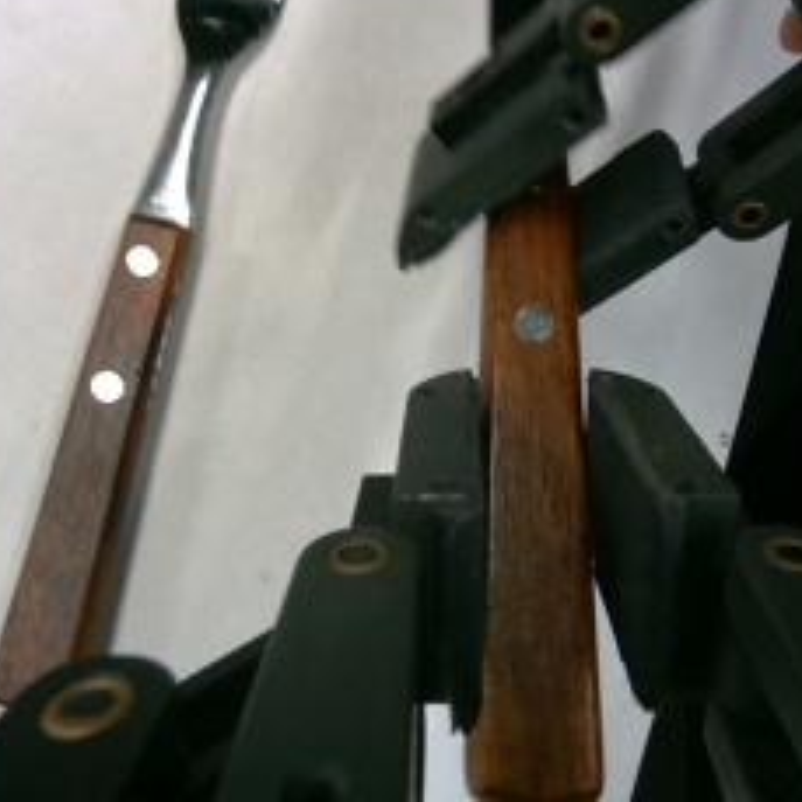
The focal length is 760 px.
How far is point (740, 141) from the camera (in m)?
0.118
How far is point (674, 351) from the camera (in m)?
0.179
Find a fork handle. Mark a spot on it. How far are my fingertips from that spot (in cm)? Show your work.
Where the fingertips would meet: pixel (533, 433), depth ≈ 11.4 cm
Fork handle: pixel (57, 618), depth ≈ 14.1 cm
Ahead = object depth - fingertip depth = 14.1 - 11.4 = 2.7 cm
Right of the fingertips ≈ -8.6 cm
Down from the fingertips ≈ 3.6 cm
Total distance = √(ahead² + right² + down²) = √(2.7² + (-8.6)² + 3.6²) = 9.7 cm
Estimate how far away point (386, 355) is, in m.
0.169
